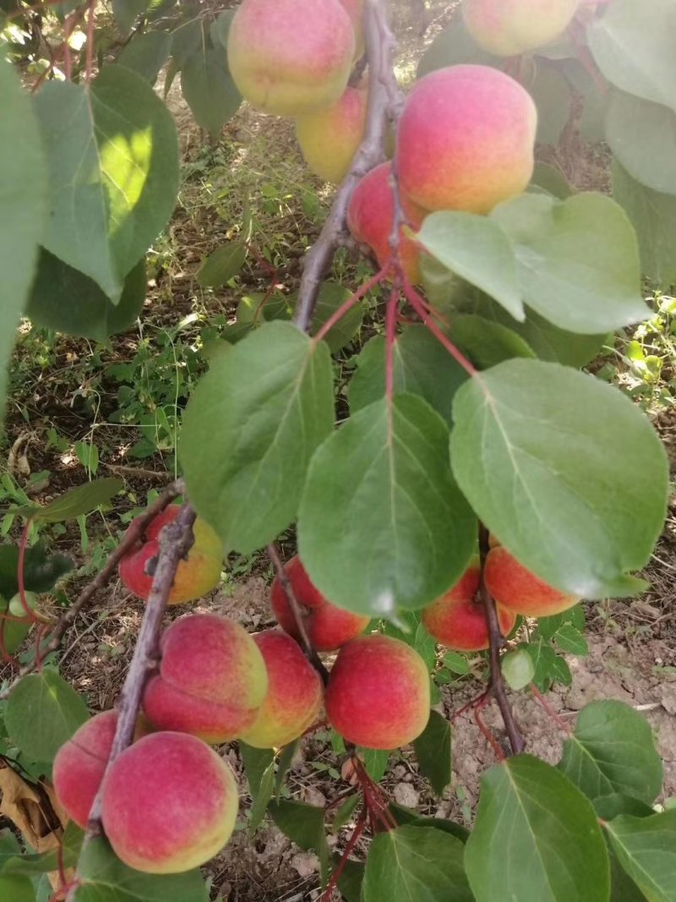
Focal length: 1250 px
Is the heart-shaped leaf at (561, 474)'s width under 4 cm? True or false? false
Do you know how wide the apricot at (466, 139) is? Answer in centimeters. 4.6
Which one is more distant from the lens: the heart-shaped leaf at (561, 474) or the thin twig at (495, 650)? thin twig
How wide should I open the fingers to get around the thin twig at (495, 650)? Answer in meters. 0.005
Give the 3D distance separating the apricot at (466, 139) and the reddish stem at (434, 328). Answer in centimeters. 6.1
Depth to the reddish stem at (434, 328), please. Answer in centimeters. 39.6
